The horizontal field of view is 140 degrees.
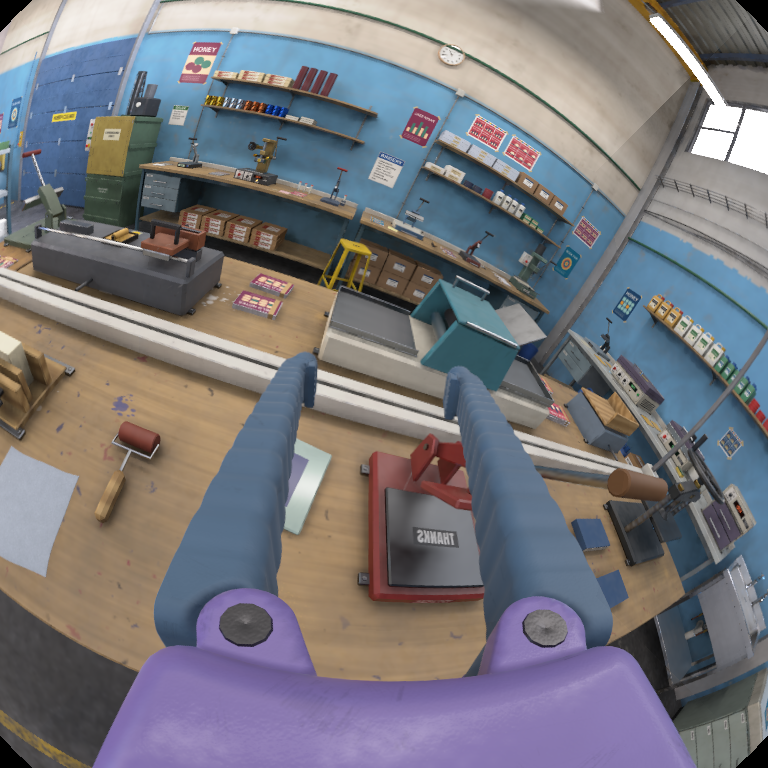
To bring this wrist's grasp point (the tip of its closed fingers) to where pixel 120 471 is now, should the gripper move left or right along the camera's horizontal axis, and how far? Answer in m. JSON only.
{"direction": "left", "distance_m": 0.447}

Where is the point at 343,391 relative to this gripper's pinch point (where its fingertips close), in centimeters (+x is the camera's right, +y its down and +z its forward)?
(-9.4, 1.8, 43.8)

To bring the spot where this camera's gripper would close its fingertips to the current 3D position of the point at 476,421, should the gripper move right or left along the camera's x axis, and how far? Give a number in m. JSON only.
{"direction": "right", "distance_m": 0.056}

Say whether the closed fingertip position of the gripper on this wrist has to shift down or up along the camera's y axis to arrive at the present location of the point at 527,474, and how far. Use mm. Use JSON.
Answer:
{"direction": "down", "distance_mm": 35}

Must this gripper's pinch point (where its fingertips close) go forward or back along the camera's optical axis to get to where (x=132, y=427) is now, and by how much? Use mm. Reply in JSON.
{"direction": "forward", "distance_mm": 138}

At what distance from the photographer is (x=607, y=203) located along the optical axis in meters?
3.066

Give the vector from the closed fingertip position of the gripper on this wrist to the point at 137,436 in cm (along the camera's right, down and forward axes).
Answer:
(-44.1, 9.5, 13.5)

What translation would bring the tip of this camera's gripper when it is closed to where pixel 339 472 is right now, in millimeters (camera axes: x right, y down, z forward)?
(-90, 184, 328)

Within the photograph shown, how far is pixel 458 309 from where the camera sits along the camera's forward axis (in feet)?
2.838

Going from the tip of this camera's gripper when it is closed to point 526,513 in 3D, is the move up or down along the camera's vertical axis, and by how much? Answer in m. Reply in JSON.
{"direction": "down", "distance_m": 0.040}

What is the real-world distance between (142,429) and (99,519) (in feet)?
0.619

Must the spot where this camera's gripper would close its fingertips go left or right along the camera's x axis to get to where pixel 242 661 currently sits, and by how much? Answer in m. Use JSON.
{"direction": "left", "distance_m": 0.017}

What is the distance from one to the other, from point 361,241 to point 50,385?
123.92 inches

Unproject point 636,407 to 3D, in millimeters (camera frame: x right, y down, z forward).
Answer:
(2383, 222, 2289)

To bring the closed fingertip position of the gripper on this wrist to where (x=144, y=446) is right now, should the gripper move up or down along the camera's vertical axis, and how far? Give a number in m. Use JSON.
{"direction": "down", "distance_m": 0.112}

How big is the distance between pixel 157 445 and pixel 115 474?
102mm

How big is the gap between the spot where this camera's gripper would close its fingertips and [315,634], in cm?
40.6

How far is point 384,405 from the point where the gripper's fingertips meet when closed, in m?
0.465

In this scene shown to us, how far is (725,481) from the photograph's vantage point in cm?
149.8

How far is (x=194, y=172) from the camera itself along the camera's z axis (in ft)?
7.599
